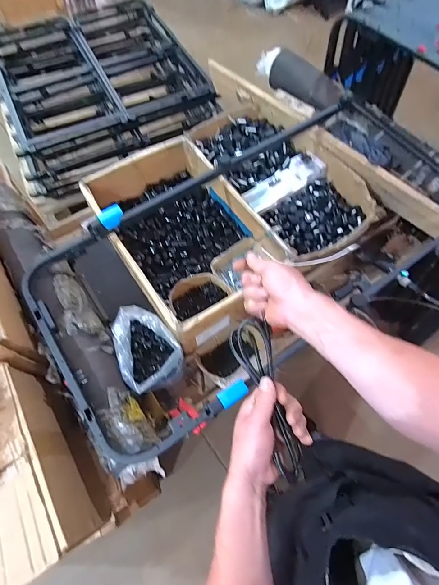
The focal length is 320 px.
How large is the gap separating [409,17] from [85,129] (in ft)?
5.301

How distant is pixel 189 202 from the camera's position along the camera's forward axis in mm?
986

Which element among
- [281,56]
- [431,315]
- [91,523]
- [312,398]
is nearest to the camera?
[91,523]

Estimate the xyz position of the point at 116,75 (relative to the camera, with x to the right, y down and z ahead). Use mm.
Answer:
(-687, -1452, 2132)

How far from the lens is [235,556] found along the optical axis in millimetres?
384

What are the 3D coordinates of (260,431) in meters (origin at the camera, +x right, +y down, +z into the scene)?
(0.056, 0.190, 0.435)

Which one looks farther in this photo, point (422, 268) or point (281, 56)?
point (422, 268)

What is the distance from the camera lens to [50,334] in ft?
2.108

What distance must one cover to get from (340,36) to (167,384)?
1.169 m

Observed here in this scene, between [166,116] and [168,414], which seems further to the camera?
[166,116]

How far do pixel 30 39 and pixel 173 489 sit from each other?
8.748ft

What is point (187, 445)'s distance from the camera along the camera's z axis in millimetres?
1279

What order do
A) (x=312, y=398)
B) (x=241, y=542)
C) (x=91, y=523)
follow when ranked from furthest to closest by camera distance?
(x=312, y=398), (x=91, y=523), (x=241, y=542)

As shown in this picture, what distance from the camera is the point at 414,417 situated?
0.374 metres

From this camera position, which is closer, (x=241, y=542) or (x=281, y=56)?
(x=241, y=542)

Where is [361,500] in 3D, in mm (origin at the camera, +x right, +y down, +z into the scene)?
(183, 269, 413)

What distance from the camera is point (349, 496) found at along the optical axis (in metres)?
0.435

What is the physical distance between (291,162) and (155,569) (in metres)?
1.494

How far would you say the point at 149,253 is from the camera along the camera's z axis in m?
0.942

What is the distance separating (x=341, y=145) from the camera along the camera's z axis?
93.9 cm

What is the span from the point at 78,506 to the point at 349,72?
143.7cm

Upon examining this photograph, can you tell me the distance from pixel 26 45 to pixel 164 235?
6.600 feet

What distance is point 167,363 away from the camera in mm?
700
